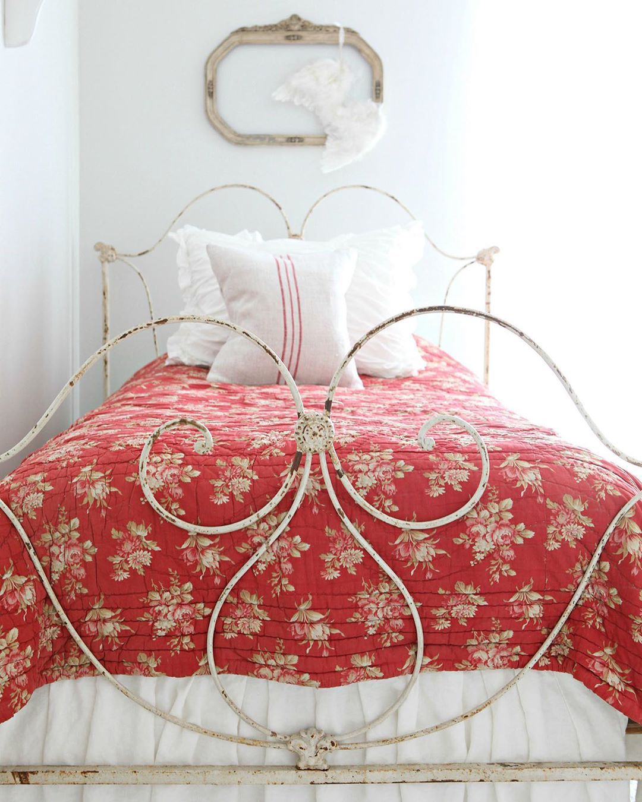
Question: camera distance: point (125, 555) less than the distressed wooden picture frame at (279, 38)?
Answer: yep

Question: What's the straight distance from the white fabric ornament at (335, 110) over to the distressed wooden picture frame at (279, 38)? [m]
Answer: 0.32 m

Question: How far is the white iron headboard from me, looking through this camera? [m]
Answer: 4.32 m

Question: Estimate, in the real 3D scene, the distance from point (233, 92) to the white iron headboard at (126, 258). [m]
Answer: 0.70 m

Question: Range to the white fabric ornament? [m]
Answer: 4.24 m

